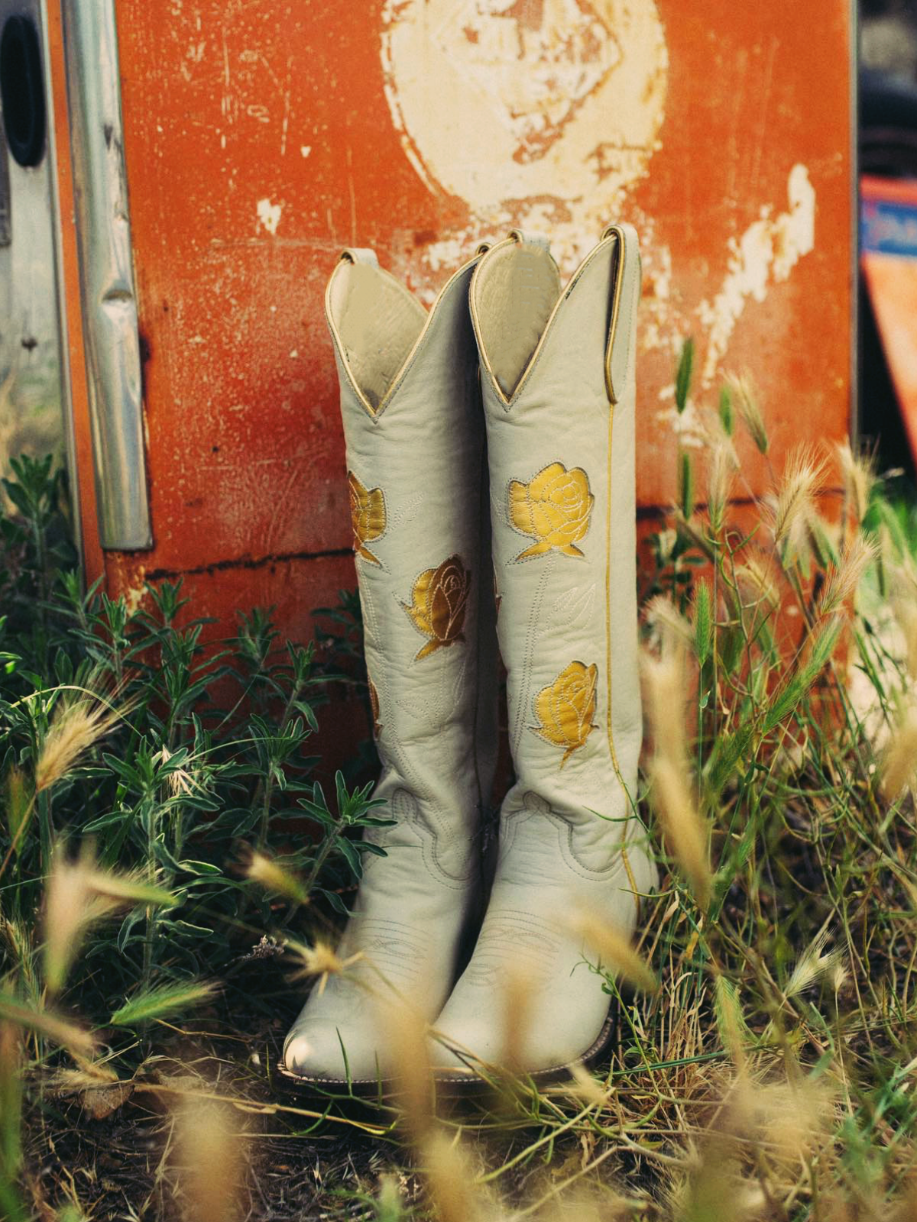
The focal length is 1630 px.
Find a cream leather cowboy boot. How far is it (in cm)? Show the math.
Position in the image: (555, 647)
Edges: (549, 1068), (610, 231)
Span in the image = √((610 - 549)² + (1068 - 231)²) = 839 px
Actual span ≈ 44.9 cm
Depth = focal length · actual span / span in the image = 1630 · 44.9 / 839 = 87.2 cm
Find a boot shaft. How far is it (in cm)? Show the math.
Position in the image: (419, 544)
Edges: (370, 256), (443, 871)
Span in the image = √((443 - 370)² + (871 - 256)²) = 619 px
Actual span ≈ 33.9 cm
Depth = focal length · actual span / span in the image = 1630 · 33.9 / 619 = 89.3 cm
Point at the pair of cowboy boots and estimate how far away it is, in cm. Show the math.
Position in the image: (437, 653)
Edges: (474, 1074), (510, 237)
Span in the image = √((510 - 474)² + (1074 - 237)²) = 838 px
Actual span ≈ 45.2 cm
Depth = focal length · actual span / span in the image = 1630 · 45.2 / 838 = 87.9 cm
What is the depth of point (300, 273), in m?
0.969
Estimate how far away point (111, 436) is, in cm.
93.5
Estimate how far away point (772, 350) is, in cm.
111.4
